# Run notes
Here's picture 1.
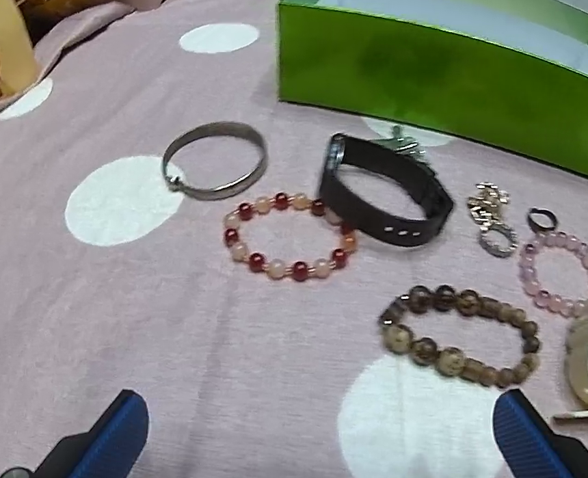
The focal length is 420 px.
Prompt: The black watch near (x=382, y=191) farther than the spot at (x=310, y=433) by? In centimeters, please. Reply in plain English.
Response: The depth of the black watch near (x=382, y=191) exceeds that of the spot at (x=310, y=433) by 8 cm.

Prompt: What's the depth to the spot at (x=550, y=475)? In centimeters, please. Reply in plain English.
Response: The spot at (x=550, y=475) sits 7 cm from the camera.

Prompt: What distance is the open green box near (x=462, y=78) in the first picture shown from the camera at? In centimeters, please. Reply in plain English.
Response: The camera is separated from the open green box near (x=462, y=78) in the first picture shown by 23 cm.

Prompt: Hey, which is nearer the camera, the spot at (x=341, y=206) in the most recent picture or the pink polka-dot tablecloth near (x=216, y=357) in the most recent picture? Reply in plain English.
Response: Checking the spot at (x=341, y=206) in the most recent picture against the pink polka-dot tablecloth near (x=216, y=357) in the most recent picture, the one with less depth is the pink polka-dot tablecloth near (x=216, y=357) in the most recent picture.

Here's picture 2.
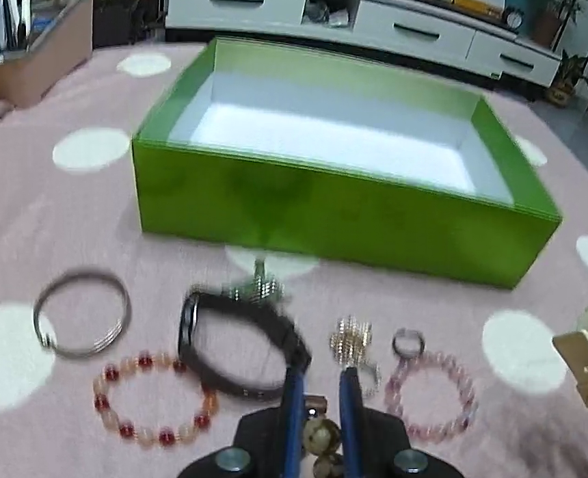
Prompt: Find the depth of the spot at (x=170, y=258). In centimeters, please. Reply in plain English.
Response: In this image, the depth of the spot at (x=170, y=258) is roughly 26 cm.

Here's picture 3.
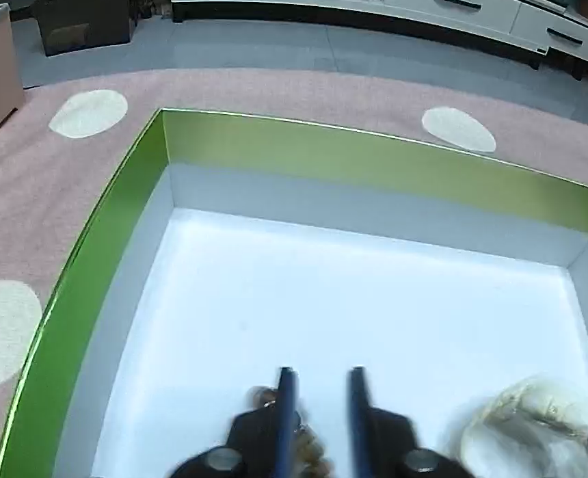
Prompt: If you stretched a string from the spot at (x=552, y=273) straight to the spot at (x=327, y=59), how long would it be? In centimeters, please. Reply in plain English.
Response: Straight-line distance, the spot at (x=552, y=273) to the spot at (x=327, y=59): 132 cm.

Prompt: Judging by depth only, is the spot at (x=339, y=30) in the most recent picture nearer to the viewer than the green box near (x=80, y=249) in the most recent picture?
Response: no

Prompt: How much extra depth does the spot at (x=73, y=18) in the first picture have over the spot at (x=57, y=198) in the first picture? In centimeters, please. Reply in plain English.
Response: The distance from the camera to the spot at (x=73, y=18) in the first picture minus the distance to the spot at (x=57, y=198) in the first picture comes out to 14 cm.

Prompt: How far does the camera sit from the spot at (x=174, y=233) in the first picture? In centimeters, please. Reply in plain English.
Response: The camera's distance to the spot at (x=174, y=233) in the first picture comes out to 21 cm.

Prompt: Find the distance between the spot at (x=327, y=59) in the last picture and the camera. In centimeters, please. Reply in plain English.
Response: The scene depth at the spot at (x=327, y=59) in the last picture is 139 cm.

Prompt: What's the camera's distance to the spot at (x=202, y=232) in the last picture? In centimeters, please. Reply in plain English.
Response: Measured from the camera, the spot at (x=202, y=232) in the last picture is 24 cm away.

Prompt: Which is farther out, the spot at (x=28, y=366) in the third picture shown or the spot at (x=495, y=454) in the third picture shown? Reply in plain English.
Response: Of the spot at (x=28, y=366) in the third picture shown and the spot at (x=495, y=454) in the third picture shown, the more distant from the viewpoint is the spot at (x=495, y=454) in the third picture shown.

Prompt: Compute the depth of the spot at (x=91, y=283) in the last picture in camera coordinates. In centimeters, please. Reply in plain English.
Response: Measured from the camera, the spot at (x=91, y=283) in the last picture is 15 cm away.

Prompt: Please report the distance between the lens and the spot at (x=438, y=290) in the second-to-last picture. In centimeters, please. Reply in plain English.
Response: Seen from the camera, the spot at (x=438, y=290) in the second-to-last picture lies at a depth of 28 cm.

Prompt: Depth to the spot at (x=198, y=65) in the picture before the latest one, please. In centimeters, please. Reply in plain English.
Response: The camera is separated from the spot at (x=198, y=65) in the picture before the latest one by 34 cm.

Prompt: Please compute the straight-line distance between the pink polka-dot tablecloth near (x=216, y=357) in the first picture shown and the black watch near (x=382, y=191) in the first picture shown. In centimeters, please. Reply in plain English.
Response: In the real scene, the pink polka-dot tablecloth near (x=216, y=357) in the first picture shown and the black watch near (x=382, y=191) in the first picture shown are separated by 13 cm, point to point.

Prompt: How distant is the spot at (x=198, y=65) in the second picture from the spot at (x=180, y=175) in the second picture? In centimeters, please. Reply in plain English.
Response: The Euclidean distance from the spot at (x=180, y=175) in the second picture to the spot at (x=198, y=65) in the second picture measures 15 cm.

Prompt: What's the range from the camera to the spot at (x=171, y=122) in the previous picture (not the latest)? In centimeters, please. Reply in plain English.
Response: Along the camera's viewing axis, the spot at (x=171, y=122) in the previous picture (not the latest) is 30 cm out.

